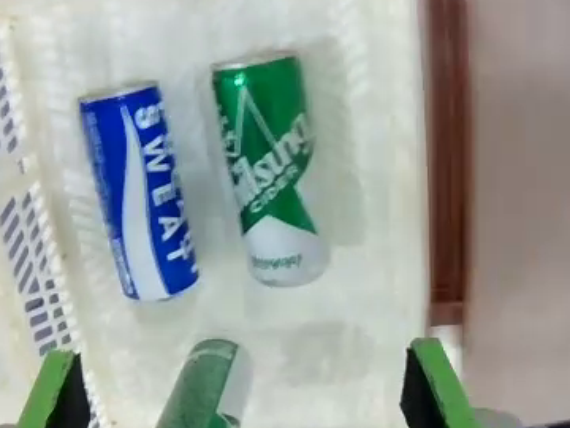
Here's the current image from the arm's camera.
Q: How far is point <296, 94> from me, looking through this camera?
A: The camera is 31.0 centimeters from point <296, 94>.
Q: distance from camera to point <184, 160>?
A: Roughly 36.7 centimeters.
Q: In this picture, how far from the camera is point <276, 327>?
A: Depth: 40.6 centimeters.
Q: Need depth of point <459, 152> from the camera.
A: Close to 14.6 centimeters.
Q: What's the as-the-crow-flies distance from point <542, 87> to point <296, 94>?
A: It comes to 15.6 centimeters.
